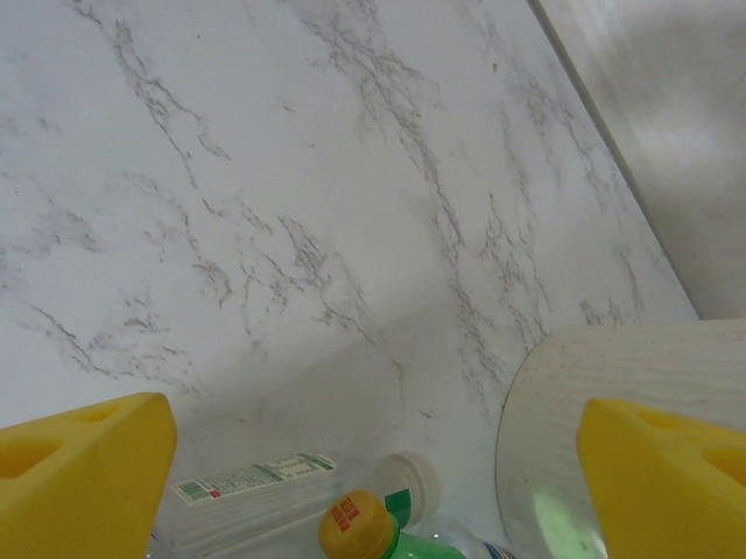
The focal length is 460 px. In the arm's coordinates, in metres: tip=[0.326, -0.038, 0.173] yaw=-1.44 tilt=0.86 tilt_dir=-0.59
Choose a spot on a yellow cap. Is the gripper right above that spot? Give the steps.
Yellow cap: pixel (356, 529)
Where the gripper would land: (176, 360)
Error right in the image ≈ 0.051 m
Error up in the image ≈ -0.063 m
Image right, in the arm's axes = (cos(yaw), sin(yaw)) = (cos(-1.44), sin(-1.44)) = (0.130, -0.991)
Image up, in the arm's axes = (-sin(yaw), cos(yaw)) = (0.991, 0.130)
Move = error right × image right + error up × image up = 0.051 × (0.130, -0.991) + (-0.063) × (0.991, 0.130) = (-0.056, -0.059) m
Goal = tip + move = (0.326, -0.038) + (-0.056, -0.059) = (0.270, -0.097) m
Distance to move = √((-0.056)² + (-0.059)²) = 0.081 m
Lined up (within 0.02 m)? 0.081 ≥ 0.02, so no
